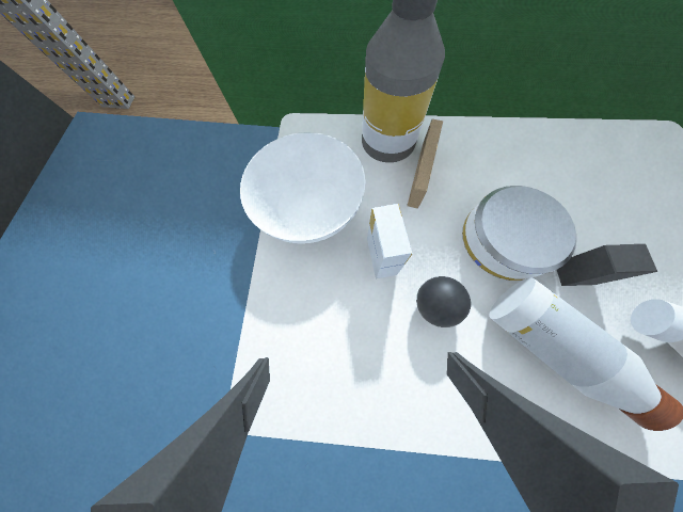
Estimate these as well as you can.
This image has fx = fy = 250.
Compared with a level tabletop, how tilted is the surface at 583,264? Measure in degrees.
90°.
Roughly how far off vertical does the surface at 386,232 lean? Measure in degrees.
90°.
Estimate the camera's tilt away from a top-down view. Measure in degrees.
18°.
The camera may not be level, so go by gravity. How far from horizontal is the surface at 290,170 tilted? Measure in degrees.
53°.
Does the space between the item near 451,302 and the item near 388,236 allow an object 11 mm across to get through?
Yes.
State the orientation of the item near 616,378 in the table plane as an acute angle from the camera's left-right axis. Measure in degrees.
44°.
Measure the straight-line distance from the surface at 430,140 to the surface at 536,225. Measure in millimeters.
124 mm.
